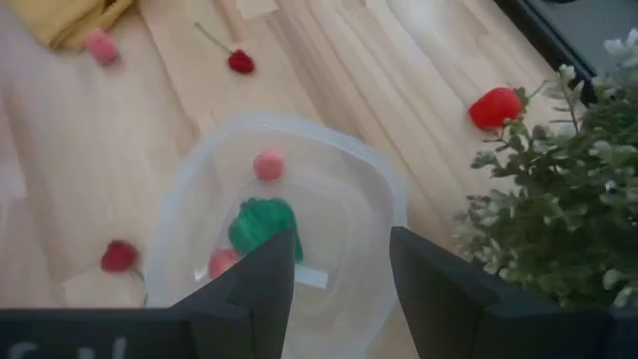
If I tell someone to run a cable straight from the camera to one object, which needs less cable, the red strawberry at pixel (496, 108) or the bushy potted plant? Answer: the bushy potted plant
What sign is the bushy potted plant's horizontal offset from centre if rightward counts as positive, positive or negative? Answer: positive
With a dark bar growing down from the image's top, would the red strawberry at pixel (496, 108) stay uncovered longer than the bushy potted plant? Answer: no
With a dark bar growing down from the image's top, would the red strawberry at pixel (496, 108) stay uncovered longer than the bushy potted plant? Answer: no
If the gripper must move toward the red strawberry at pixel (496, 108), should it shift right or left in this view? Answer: right
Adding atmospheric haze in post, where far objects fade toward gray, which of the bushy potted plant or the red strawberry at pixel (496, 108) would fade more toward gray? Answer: the red strawberry
